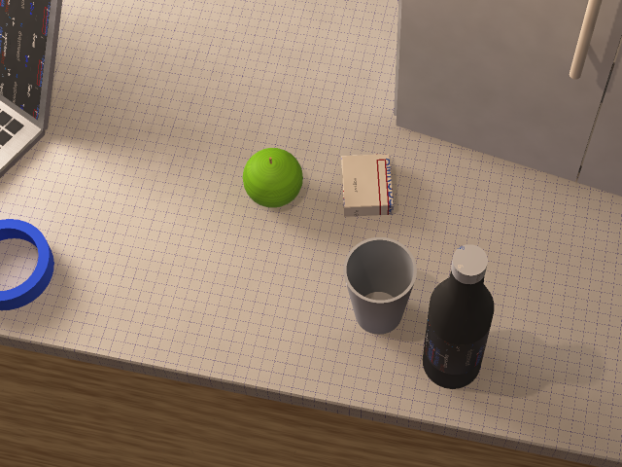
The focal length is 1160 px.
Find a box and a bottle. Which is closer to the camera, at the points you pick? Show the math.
Box: pixel (367, 185), depth ~ 127.6 cm
Bottle: pixel (459, 321), depth ~ 105.0 cm
Compare the depths: 105.0 < 127.6
Closer: bottle
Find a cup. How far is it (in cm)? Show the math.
Pixel: (379, 280)
Opposite edges: (348, 293), (415, 275)
Span in the image = sqrt((415 - 348)**2 + (293 - 275)**2) = 69 px
Physical span ~ 7.1 cm
Depth = focal length * physical span / span in the image = 1160 * 7.1 / 69 = 119.4 cm
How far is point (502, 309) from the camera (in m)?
1.223
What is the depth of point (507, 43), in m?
1.132
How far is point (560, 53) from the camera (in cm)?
111.4
